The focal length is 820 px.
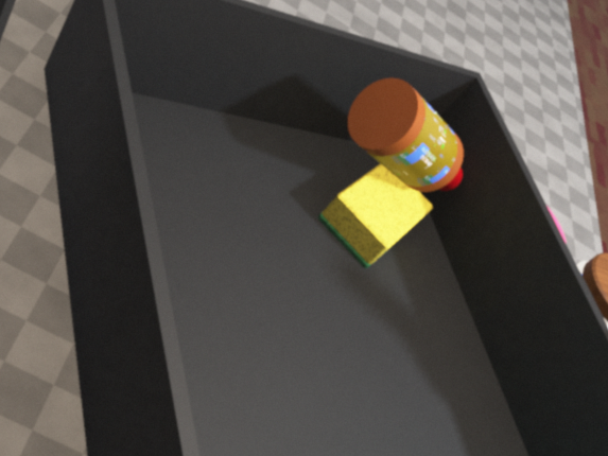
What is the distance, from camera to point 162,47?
2.222 feet

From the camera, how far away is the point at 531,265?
2.398 feet

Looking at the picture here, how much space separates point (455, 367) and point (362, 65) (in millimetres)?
285

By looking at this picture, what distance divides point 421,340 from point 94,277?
31.7cm

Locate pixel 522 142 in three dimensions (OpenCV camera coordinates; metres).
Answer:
(0.278, -0.108, 1.056)

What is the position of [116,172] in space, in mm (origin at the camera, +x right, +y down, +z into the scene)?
(-118, -35, 513)

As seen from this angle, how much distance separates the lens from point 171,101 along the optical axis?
0.732 meters

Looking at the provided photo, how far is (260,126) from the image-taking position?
0.780 metres

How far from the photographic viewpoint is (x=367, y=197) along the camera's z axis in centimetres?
74.1

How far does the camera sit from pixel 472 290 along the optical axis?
784mm

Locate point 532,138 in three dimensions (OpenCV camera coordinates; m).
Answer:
(0.295, -0.116, 1.077)

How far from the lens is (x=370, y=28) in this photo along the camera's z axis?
3.350ft

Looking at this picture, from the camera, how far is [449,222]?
2.692 feet

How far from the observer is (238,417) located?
0.571 meters
